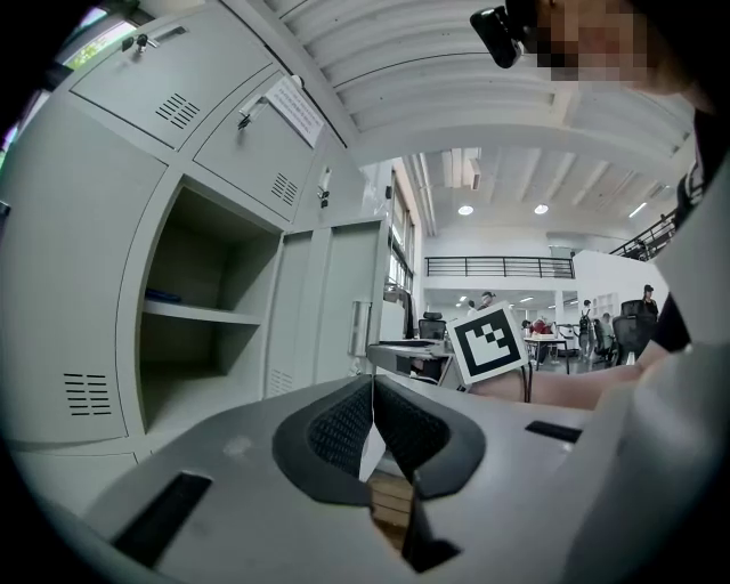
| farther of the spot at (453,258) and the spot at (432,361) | the spot at (453,258) |
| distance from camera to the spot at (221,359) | 0.44 m |
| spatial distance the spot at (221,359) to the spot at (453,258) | 6.72 m |
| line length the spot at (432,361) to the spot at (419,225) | 6.44 m |
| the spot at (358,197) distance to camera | 0.70 m |
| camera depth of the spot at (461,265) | 5.78 m |
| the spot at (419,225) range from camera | 5.85 m |
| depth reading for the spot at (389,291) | 2.52 m |
